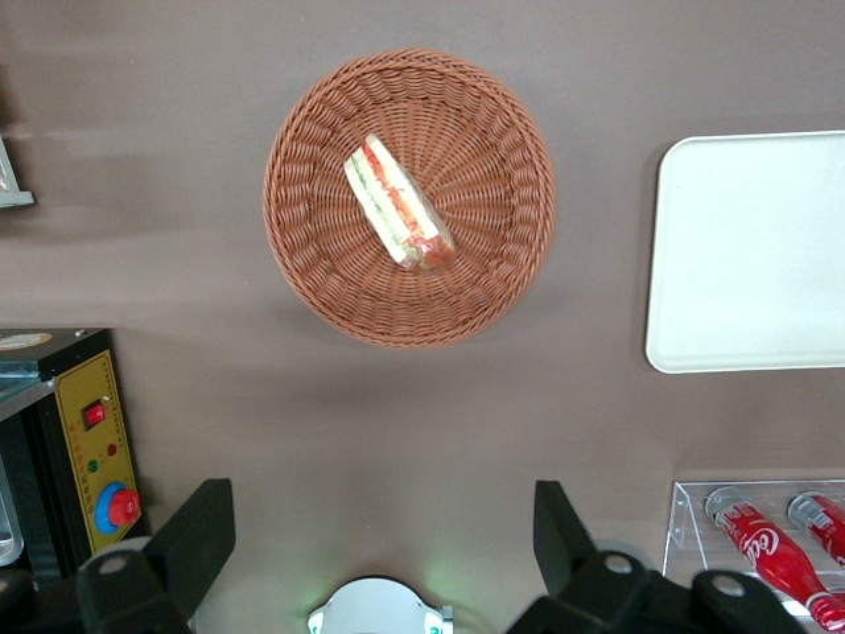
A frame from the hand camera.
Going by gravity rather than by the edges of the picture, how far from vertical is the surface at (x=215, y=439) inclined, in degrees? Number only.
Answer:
90
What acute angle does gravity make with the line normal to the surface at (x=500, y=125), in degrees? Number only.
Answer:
64
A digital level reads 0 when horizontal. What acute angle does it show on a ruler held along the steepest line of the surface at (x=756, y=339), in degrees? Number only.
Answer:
0
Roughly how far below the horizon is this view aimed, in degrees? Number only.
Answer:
75
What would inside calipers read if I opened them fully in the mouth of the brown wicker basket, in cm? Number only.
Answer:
27.3
